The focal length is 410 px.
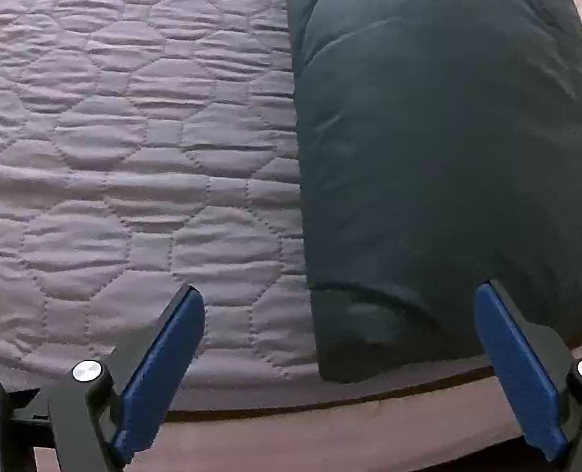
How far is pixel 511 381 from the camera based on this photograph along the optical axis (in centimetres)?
8.3

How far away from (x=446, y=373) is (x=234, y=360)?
0.12m

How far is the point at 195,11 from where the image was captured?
24.9cm

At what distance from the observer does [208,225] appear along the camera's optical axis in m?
0.19

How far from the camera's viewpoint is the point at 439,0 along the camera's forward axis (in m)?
0.14

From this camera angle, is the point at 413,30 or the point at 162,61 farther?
the point at 162,61

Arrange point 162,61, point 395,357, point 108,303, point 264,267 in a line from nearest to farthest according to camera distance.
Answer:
point 395,357 < point 108,303 < point 264,267 < point 162,61

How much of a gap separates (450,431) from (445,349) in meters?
0.11

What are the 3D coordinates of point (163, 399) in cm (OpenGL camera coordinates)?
(-3.0, -3.9, -8.7)

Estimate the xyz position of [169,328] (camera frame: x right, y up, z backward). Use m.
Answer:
(-0.030, -0.023, -0.096)

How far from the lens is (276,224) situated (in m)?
0.20

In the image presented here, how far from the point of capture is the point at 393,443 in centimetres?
19.4

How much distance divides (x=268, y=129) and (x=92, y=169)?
0.333 ft

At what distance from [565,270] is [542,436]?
10.2 centimetres

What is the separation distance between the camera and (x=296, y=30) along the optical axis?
192mm

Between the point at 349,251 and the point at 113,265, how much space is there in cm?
10.6

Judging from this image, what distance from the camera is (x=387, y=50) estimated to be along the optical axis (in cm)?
14.6

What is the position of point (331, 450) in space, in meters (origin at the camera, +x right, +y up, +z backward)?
(0.017, -0.109, -0.184)

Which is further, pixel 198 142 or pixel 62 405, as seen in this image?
pixel 198 142

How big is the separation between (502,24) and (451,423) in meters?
0.21

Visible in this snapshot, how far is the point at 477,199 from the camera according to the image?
131 mm

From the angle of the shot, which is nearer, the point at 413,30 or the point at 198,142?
the point at 413,30

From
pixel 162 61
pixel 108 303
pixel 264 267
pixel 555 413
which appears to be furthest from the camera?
pixel 162 61
